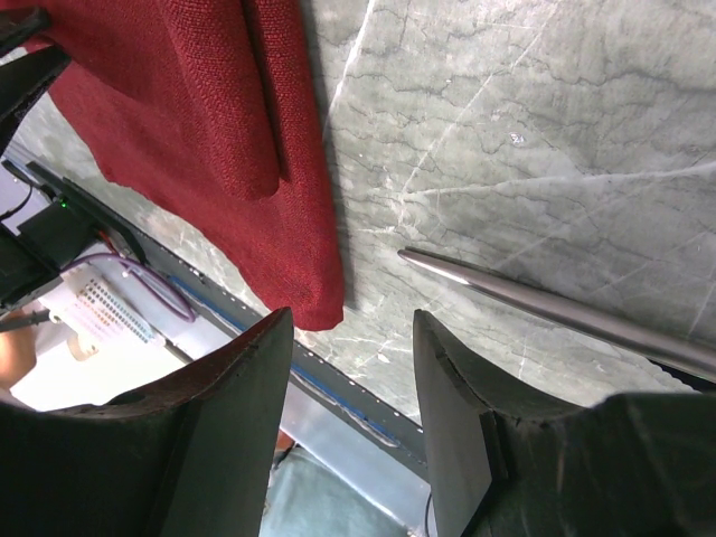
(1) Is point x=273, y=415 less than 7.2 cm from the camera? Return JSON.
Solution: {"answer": false}
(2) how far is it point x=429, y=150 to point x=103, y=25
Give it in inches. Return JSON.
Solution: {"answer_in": 6.0}
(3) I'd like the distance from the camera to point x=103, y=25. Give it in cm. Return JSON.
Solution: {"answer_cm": 18.0}
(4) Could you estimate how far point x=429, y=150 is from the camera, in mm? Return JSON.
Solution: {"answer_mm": 129}
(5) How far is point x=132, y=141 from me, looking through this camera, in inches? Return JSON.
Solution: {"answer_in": 10.3}
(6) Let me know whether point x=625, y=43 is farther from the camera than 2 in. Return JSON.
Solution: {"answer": true}
